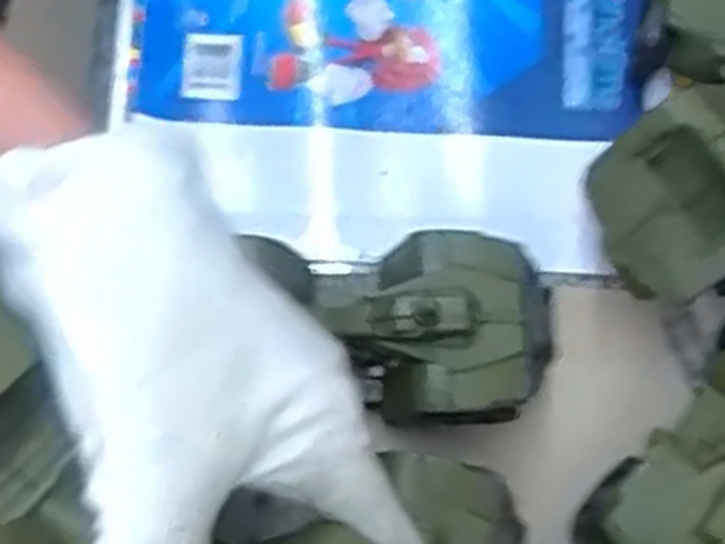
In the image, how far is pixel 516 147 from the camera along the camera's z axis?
53.8cm

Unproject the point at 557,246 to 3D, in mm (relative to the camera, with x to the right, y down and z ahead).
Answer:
(96, -12, 525)

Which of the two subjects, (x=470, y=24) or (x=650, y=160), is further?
(x=470, y=24)

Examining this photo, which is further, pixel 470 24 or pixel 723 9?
pixel 470 24

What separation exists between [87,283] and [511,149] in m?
0.322

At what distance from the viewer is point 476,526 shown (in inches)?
16.96

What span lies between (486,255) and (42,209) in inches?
9.61

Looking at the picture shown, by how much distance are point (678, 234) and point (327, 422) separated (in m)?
0.244

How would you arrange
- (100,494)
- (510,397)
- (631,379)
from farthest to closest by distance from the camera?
1. (631,379)
2. (510,397)
3. (100,494)

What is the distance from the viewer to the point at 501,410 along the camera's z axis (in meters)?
0.467

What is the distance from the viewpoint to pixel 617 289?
0.521 metres

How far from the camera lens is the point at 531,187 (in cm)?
53.0

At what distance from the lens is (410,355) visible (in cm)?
44.5

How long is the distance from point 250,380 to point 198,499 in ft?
0.106

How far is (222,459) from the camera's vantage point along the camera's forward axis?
25.9 cm

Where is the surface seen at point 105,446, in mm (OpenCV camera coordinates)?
(-61, 41, 247)

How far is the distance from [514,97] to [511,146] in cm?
2.7

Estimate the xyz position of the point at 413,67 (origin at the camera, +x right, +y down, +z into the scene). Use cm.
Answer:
(2.5, -10.4, 55.0)

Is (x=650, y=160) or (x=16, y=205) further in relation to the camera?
(x=650, y=160)

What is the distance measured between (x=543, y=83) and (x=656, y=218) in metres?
0.113

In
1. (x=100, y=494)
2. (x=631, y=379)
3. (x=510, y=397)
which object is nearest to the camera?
(x=100, y=494)

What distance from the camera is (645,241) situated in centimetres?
47.3

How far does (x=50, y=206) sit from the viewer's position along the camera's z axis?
259mm
